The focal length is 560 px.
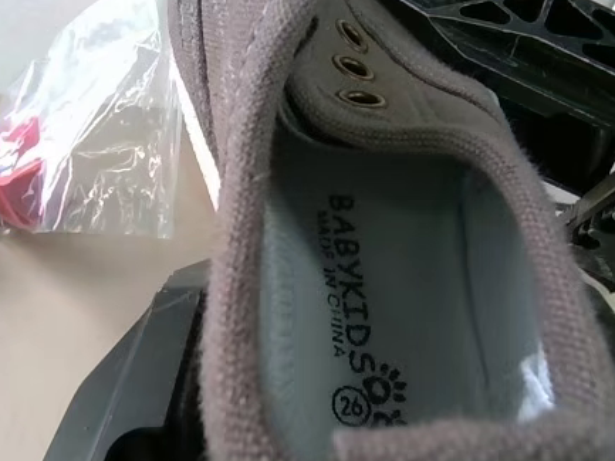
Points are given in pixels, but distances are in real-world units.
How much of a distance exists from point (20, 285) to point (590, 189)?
332 mm

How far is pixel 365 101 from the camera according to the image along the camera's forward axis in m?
0.09

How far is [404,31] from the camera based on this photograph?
0.11 meters

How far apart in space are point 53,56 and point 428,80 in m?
0.37

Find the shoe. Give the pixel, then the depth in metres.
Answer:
[402,304], 0.100 metres

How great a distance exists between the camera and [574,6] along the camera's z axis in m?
0.11

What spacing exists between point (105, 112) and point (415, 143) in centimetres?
30.9

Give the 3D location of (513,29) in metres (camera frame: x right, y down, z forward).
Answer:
(0.040, -0.039, 0.107)

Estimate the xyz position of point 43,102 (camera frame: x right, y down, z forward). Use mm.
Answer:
(-176, -85, 374)

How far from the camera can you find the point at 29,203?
34.3 cm

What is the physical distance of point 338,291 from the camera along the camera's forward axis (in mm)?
98

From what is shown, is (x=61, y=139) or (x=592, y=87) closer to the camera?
(x=592, y=87)

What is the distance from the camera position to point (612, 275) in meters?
0.13

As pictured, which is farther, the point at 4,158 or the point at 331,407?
the point at 4,158

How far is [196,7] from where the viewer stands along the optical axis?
10.4 centimetres

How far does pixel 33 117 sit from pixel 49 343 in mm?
155

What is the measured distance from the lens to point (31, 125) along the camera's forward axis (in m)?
0.37

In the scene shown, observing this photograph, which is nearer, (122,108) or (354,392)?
(354,392)
